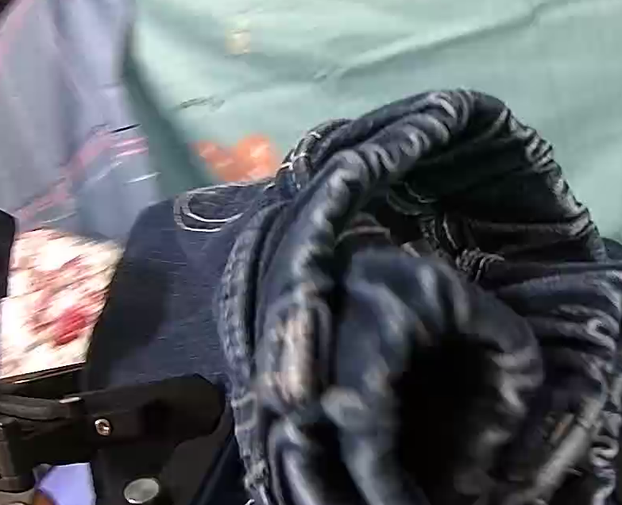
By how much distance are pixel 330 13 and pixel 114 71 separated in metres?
0.33

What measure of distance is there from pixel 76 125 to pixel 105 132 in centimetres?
8.1

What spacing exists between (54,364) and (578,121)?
2.435 feet

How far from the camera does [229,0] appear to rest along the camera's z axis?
491 mm

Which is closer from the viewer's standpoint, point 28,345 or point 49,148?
point 28,345

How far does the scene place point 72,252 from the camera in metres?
0.75

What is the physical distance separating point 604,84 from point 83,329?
2.407ft

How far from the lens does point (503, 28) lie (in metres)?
0.36

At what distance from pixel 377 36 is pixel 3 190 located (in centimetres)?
112.7

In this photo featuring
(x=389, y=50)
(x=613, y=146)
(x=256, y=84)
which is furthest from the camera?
(x=256, y=84)

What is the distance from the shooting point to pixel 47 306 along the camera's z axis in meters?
0.71

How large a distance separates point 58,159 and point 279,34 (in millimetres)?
602

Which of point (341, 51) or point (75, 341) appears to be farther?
point (75, 341)

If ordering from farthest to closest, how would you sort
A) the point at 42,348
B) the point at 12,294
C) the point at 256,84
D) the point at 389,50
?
1. the point at 12,294
2. the point at 42,348
3. the point at 256,84
4. the point at 389,50

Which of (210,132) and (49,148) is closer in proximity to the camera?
(210,132)

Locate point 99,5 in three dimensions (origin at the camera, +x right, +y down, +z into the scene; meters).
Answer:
(-0.309, -0.336, 0.574)

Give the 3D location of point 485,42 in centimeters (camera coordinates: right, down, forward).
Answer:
(14.4, -18.5, 37.7)

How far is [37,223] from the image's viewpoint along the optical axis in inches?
41.97

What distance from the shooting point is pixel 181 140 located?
663mm

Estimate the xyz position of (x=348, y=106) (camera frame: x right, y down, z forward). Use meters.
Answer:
(0.035, -0.151, 0.490)

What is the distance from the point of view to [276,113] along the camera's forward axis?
1.799 feet

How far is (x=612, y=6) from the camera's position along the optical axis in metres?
0.30

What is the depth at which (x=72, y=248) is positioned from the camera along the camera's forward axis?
2.481ft
